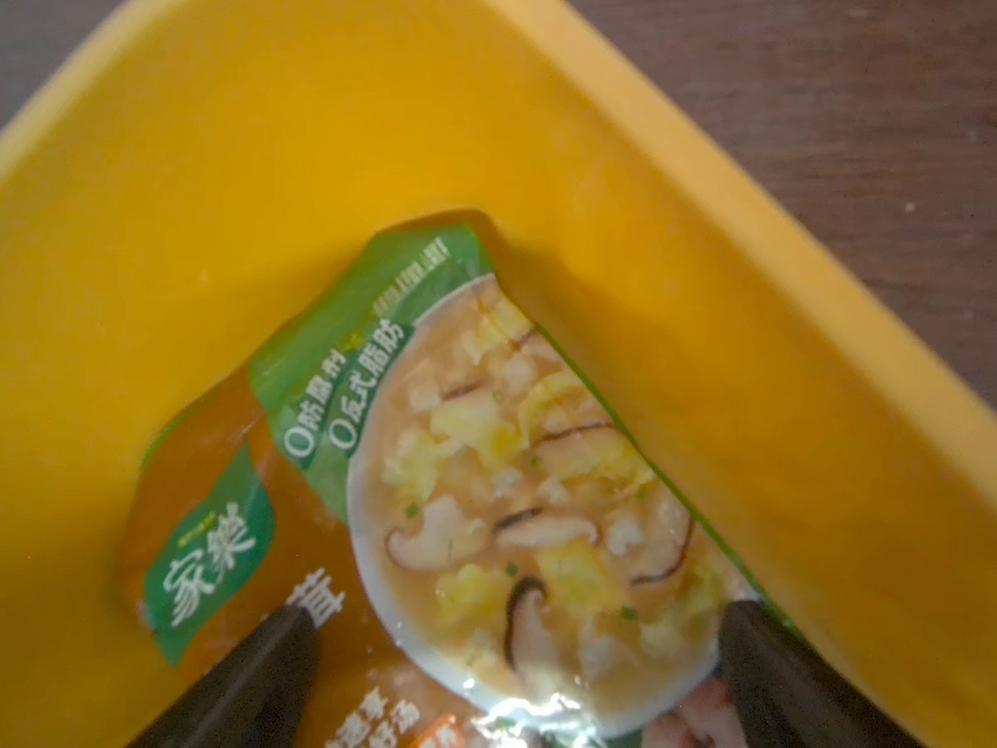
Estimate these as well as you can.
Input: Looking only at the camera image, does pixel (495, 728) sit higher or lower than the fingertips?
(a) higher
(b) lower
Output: (b)
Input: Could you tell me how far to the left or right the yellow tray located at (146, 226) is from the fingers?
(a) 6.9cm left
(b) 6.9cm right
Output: (a)
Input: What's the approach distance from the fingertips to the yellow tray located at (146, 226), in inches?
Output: 0.9in
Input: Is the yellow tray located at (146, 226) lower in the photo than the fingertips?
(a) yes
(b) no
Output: (b)
